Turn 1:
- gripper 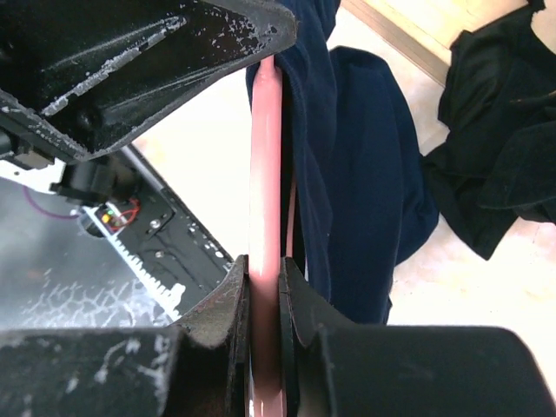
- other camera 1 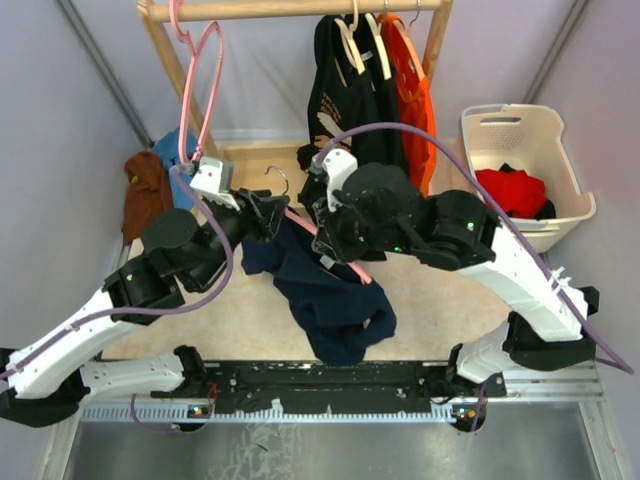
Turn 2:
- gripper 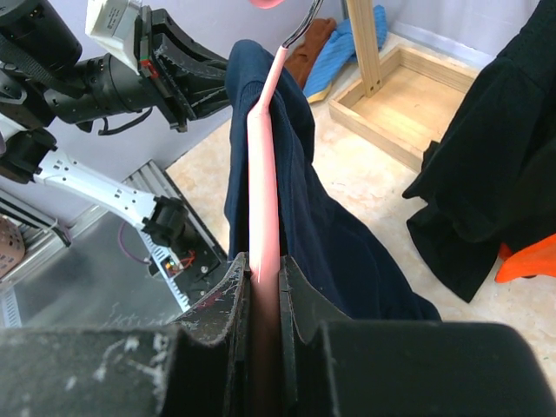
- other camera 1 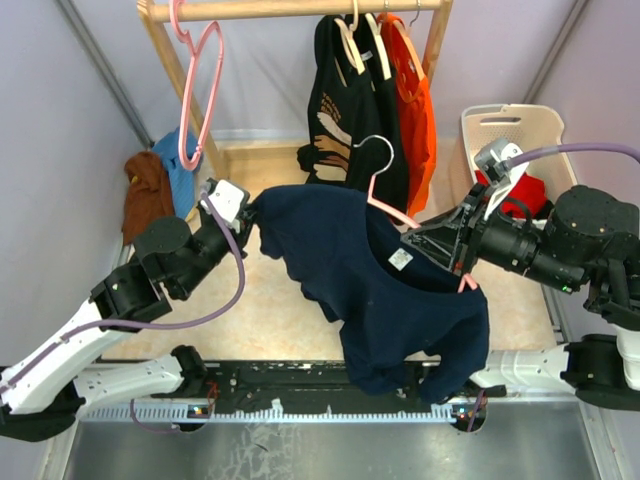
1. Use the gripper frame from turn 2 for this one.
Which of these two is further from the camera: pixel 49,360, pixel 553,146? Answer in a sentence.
The more distant is pixel 553,146.
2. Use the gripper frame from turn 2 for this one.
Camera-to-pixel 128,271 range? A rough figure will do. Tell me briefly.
Approximately 77 cm.
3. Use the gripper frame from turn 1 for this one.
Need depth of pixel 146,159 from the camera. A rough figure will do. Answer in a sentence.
Its depth is about 57 cm.
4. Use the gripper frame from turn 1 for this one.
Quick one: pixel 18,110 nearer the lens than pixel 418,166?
Yes
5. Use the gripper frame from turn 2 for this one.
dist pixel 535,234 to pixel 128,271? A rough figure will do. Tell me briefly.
About 75 cm, straight-line.
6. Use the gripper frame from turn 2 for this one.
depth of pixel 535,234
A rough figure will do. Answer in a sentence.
The camera is 36 cm from pixel 535,234.
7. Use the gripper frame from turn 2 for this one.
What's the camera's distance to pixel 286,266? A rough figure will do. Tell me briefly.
12 cm.
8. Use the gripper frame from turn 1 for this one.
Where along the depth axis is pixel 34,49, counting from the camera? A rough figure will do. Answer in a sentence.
It's about 9 cm away.
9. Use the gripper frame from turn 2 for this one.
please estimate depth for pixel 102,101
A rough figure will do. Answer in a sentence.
The depth is 33 cm.
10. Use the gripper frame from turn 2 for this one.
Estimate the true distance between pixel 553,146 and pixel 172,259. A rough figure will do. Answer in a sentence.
It's about 68 cm.
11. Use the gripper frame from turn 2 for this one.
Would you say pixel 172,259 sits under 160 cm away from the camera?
Yes
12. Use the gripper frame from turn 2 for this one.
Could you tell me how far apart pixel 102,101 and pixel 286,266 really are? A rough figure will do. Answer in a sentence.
My estimate is 30 cm.
